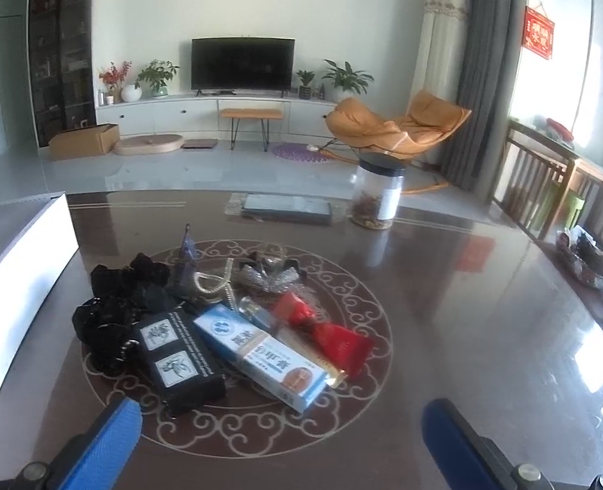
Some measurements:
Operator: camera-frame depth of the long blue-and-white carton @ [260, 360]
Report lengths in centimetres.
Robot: I'd say 30 centimetres.
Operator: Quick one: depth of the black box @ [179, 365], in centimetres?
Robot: Roughly 27 centimetres.
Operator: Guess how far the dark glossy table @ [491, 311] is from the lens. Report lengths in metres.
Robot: 0.45 metres from the camera.
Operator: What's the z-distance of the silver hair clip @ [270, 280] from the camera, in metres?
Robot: The silver hair clip @ [270, 280] sits about 0.41 metres away.
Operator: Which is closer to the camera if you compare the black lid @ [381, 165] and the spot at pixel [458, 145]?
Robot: It's the black lid @ [381, 165].
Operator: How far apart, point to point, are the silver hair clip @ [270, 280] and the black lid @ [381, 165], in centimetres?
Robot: My estimate is 30 centimetres.
